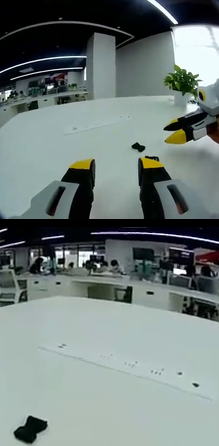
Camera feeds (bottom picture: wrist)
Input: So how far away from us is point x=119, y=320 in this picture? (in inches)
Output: 23.9
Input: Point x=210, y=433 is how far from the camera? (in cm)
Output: 19.7
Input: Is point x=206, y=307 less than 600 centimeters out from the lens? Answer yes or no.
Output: yes
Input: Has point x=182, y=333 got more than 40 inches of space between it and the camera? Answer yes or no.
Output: no
